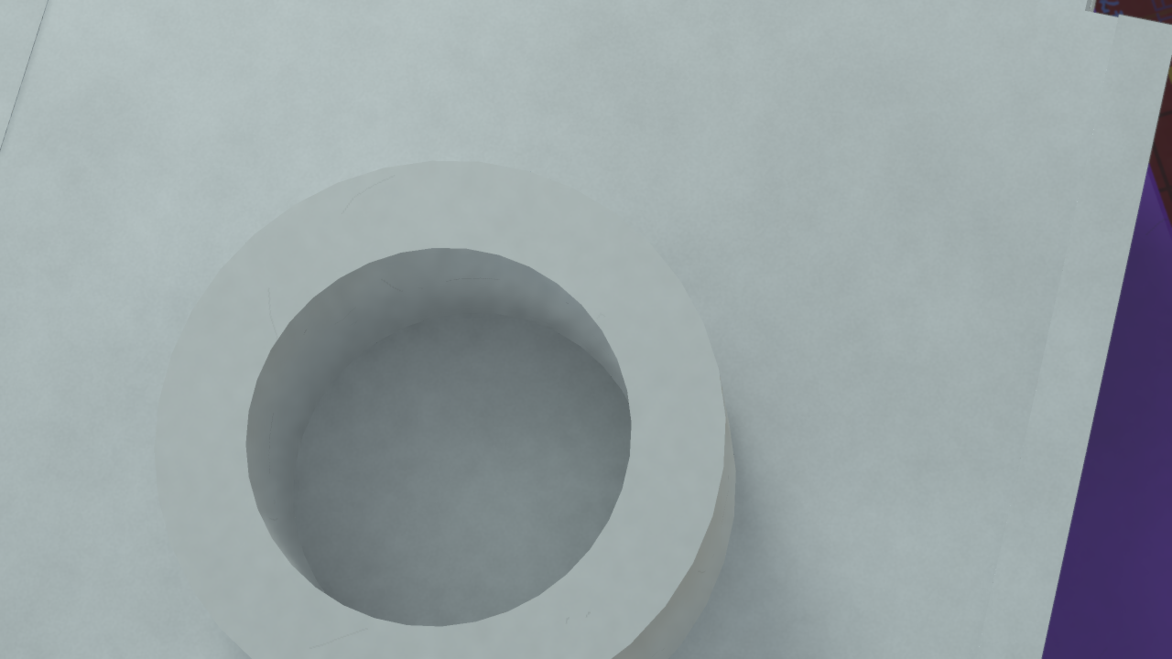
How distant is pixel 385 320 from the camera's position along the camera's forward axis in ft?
1.958

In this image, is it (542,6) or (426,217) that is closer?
(426,217)

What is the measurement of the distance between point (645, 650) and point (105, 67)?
18.6cm

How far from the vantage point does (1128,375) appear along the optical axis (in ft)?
3.409

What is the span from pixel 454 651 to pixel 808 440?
9.7 centimetres

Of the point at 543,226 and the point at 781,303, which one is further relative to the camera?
the point at 781,303

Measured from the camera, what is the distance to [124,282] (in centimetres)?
61.5

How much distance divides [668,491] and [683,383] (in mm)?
22

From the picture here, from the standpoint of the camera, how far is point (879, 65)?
612 millimetres

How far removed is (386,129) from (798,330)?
102mm

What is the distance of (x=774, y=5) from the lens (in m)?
0.618

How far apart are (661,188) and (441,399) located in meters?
0.066

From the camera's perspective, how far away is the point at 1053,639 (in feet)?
3.334

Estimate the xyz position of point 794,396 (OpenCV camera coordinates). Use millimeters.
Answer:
(44, 14, 595)

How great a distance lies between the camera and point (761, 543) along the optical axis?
0.587m

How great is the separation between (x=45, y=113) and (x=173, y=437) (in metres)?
0.108

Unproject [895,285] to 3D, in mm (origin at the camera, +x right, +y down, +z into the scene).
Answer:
(66, -9, 599)

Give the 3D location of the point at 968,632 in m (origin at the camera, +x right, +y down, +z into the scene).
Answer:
(0.078, 0.062, 0.578)

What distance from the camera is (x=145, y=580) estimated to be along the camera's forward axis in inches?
23.51

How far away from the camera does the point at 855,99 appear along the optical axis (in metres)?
0.611

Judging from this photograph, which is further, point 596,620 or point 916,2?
point 916,2
